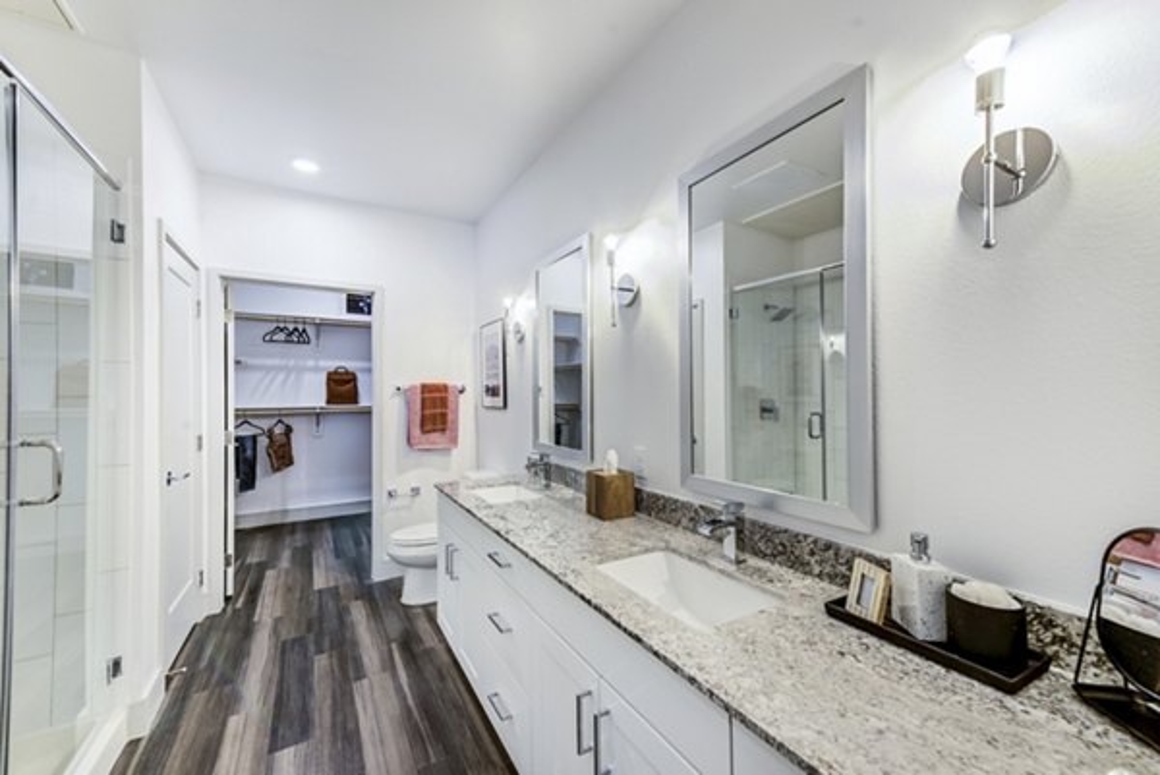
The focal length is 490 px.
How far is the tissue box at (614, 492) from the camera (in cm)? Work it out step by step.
Opposite edges: (609, 471), (609, 520)
Real span ≈ 18.9 cm
Span in the image = 520 − 471 = 49 px
Depth = focal length × real span / span in the image = 490 × 18.9 / 49 = 189.0 cm
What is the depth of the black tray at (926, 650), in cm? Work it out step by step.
Opposite edges: (823, 608), (1048, 670)
Real span ≈ 39.4 cm
Span in the image = √((1048 − 823)² + (670 − 608)²) = 233 px
Depth = focal length × real span / span in the image = 490 × 39.4 / 233 = 82.9 cm
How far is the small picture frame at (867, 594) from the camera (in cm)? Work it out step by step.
Opposite edges: (875, 563), (864, 619)
Real span ≈ 11.9 cm
Span in the image = √((875 − 864)² + (619 − 563)²) = 57 px
Depth = focal length × real span / span in the image = 490 × 11.9 / 57 = 102.3 cm
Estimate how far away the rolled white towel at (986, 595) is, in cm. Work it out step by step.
Opposite edges: (948, 588), (1023, 607)
Real span ≈ 13.5 cm
Span in the image = √((1023 − 948)² + (607 − 588)²) = 77 px
Depth = focal length × real span / span in the image = 490 × 13.5 / 77 = 85.9 cm
